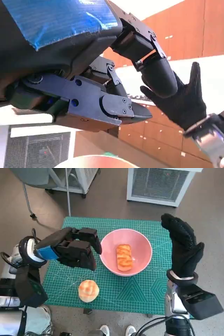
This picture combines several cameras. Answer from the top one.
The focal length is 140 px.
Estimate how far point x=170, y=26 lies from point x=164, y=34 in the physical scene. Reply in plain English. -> About 0.15 metres, straight-line.
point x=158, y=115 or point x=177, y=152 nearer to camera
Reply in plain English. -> Pretty sure it's point x=177, y=152.
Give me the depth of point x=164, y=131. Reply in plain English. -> Point x=164, y=131 sits about 2.05 metres away.
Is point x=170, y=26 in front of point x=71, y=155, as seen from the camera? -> no
